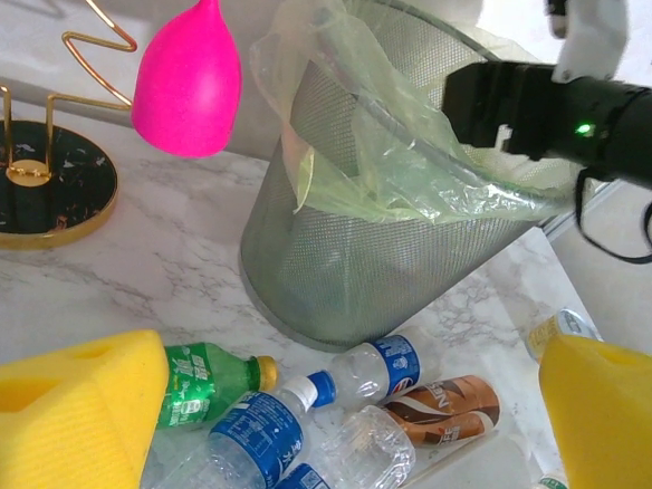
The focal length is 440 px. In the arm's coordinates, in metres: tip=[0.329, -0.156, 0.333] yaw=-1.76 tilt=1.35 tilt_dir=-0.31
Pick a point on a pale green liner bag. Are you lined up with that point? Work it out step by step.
Pale green liner bag: pixel (373, 165)
Spot straight below the gripper: below the image
Error right in the image ≈ 0.046 m
Error up in the image ≈ 0.170 m
Image right, in the arm's axes = (cos(yaw), sin(yaw)) = (cos(-1.76), sin(-1.76)) = (-0.188, -0.982)
Image up, in the arm's axes = (-sin(yaw), cos(yaw)) = (0.982, -0.188)
Move = error right × image right + error up × image up = 0.046 × (-0.188, -0.982) + 0.170 × (0.982, -0.188) = (0.158, -0.077) m
Target = tip + move = (0.329, -0.156) + (0.158, -0.077) = (0.487, -0.233) m
Distance to move = √(0.158² + (-0.077)²) = 0.176 m
Lined up (within 0.02 m)? 0.176 ≥ 0.02, so no
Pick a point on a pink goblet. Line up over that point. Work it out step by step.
Pink goblet: pixel (183, 76)
Spot straight below the gripper: below the image
Error right in the image ≈ -0.084 m
Error up in the image ≈ 0.250 m
Image right, in the arm's axes = (cos(yaw), sin(yaw)) = (cos(-1.76), sin(-1.76)) = (-0.188, -0.982)
Image up, in the arm's axes = (-sin(yaw), cos(yaw)) = (0.982, -0.188)
Move = error right × image right + error up × image up = -0.084 × (-0.188, -0.982) + 0.250 × (0.982, -0.188) = (0.261, 0.035) m
Target = tip + move = (0.329, -0.156) + (0.261, 0.035) = (0.590, -0.121) m
Distance to move = √(0.261² + 0.035²) = 0.263 m
Already lined up (within 0.02 m)? 0.263 ≥ 0.02, so no
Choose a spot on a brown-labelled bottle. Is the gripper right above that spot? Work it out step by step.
Brown-labelled bottle: pixel (440, 411)
Spot straight below the gripper: below the image
Error right in the image ≈ 0.232 m
Error up in the image ≈ 0.127 m
Image right, in the arm's axes = (cos(yaw), sin(yaw)) = (cos(-1.76), sin(-1.76)) = (-0.188, -0.982)
Image up, in the arm's axes = (-sin(yaw), cos(yaw)) = (0.982, -0.188)
Move = error right × image right + error up × image up = 0.232 × (-0.188, -0.982) + 0.127 × (0.982, -0.188) = (0.081, -0.252) m
Target = tip + move = (0.329, -0.156) + (0.081, -0.252) = (0.410, -0.408) m
Distance to move = √(0.081² + (-0.252)²) = 0.265 m
Lined up (within 0.02 m)? 0.265 ≥ 0.02, so no
